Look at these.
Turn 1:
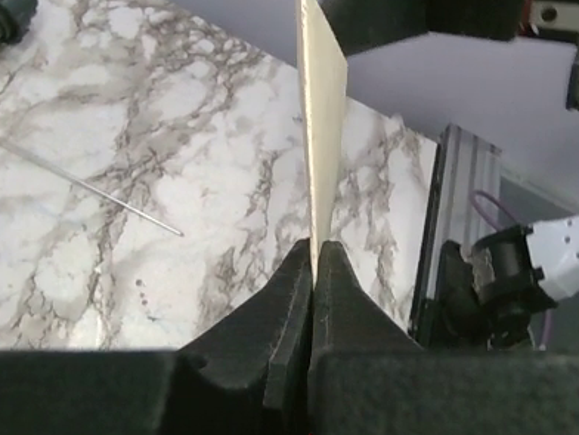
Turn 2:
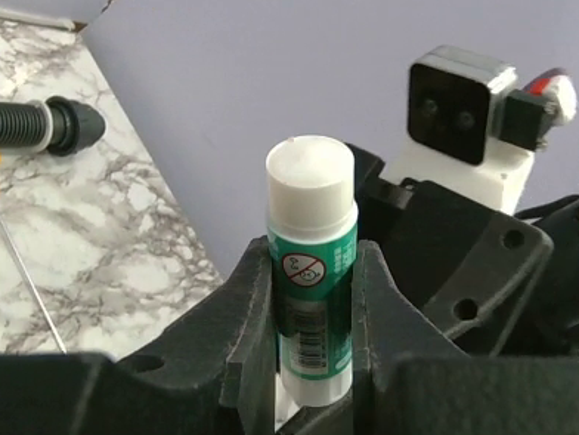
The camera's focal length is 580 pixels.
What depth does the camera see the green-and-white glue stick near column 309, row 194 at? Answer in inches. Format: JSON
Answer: {"answer_in": 4.4}
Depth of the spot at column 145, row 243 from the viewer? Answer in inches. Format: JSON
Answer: {"answer_in": 30.1}
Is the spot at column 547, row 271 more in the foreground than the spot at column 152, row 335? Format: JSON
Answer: {"answer": true}
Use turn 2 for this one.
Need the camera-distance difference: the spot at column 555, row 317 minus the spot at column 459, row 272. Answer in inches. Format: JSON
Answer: {"answer_in": 3.1}
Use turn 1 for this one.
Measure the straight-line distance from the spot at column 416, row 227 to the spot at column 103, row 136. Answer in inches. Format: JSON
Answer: {"answer_in": 14.8}
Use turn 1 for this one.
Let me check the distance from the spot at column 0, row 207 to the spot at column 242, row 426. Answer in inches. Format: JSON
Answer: {"answer_in": 21.7}
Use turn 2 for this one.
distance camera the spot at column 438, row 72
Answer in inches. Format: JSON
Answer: {"answer_in": 9.2}
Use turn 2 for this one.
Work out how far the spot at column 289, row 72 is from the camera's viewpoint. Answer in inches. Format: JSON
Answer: {"answer_in": 31.9}
